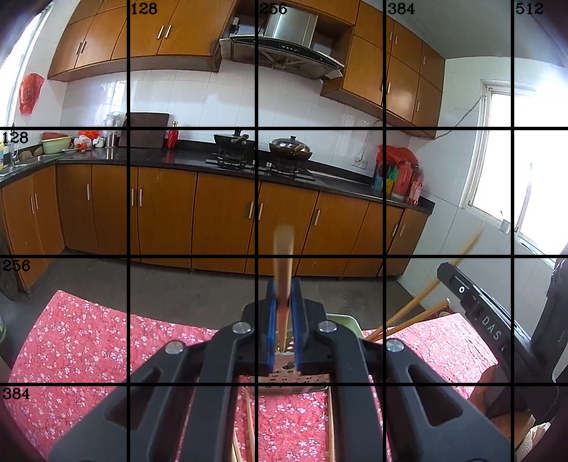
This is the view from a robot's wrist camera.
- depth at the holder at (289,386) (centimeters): 27.0
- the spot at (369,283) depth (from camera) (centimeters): 183.6
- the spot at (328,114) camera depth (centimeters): 168.0
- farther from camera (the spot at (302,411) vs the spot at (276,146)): spot at (276,146)
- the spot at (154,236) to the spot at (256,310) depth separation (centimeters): 114.4
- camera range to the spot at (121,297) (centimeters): 101.8
